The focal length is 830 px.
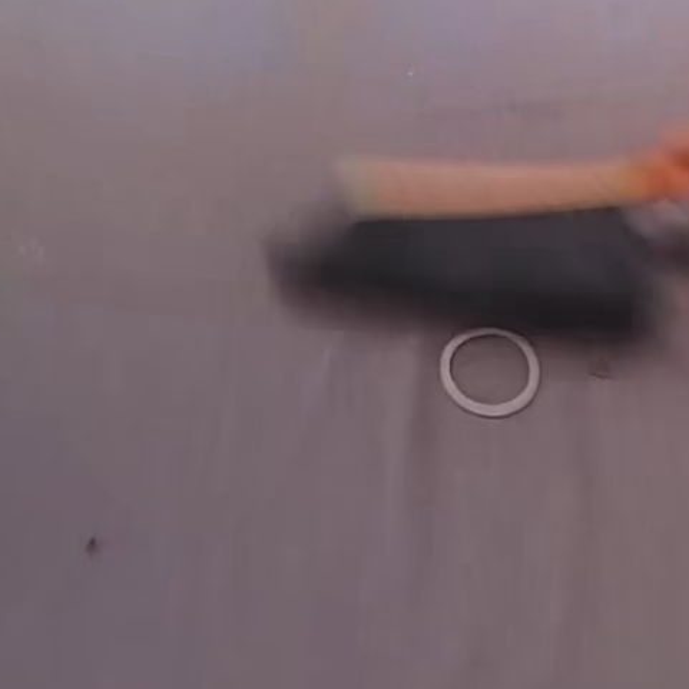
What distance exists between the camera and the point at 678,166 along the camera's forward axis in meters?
0.48

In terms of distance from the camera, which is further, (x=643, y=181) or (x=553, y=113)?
(x=553, y=113)

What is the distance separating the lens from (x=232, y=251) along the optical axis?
52.3cm

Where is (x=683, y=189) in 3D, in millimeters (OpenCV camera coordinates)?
(199, -91, 482)

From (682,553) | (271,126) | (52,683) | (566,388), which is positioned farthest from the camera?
(271,126)

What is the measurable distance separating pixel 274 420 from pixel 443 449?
96 mm

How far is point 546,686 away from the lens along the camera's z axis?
39.9cm

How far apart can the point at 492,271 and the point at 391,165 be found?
92mm

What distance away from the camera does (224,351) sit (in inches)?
19.70

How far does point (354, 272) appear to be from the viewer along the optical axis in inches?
20.17

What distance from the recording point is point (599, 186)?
1.607ft

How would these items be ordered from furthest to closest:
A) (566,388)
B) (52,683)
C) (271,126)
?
(271,126), (566,388), (52,683)

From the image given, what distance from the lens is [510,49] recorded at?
2.145 feet

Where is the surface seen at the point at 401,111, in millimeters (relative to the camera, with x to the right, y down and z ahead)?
(44, -180, 622)

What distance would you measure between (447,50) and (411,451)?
35.4 centimetres

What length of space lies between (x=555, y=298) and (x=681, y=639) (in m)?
0.19

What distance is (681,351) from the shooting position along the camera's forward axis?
48.3 centimetres

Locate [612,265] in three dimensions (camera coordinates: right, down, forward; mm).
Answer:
(157, -47, 485)

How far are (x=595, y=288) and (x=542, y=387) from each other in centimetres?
6.7

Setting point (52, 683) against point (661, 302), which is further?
point (661, 302)

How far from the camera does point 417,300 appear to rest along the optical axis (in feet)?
1.67
